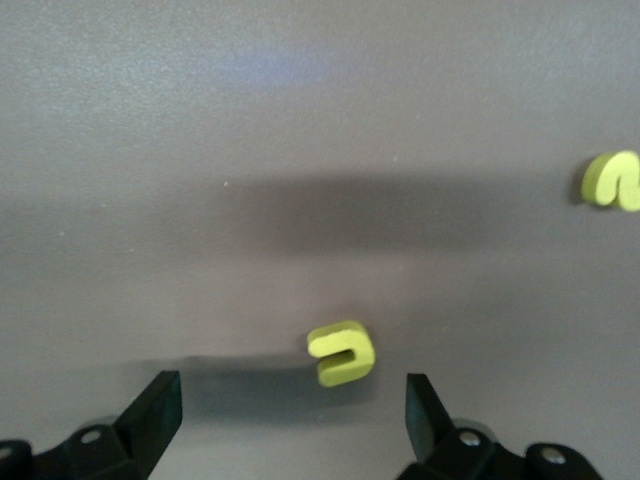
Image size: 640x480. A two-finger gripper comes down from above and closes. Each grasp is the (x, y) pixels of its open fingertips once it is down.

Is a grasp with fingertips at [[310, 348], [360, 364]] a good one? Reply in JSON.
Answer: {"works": false, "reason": "too_narrow"}

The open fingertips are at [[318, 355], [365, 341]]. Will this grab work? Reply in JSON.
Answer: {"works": false, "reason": "too_narrow"}

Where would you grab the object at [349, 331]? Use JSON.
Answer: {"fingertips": [[288, 367], [395, 330]]}

